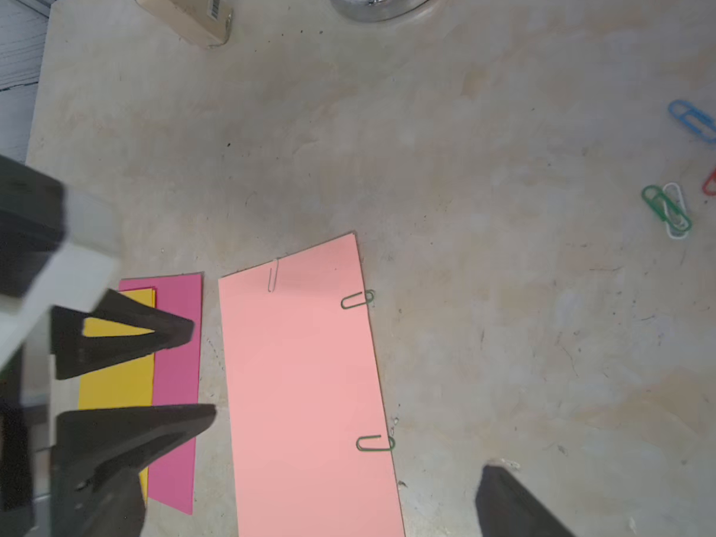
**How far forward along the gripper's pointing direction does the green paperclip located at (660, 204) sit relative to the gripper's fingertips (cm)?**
About 13.1 centimetres

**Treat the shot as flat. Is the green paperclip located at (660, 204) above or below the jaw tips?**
Above

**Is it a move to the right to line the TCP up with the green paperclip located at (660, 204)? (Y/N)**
Y

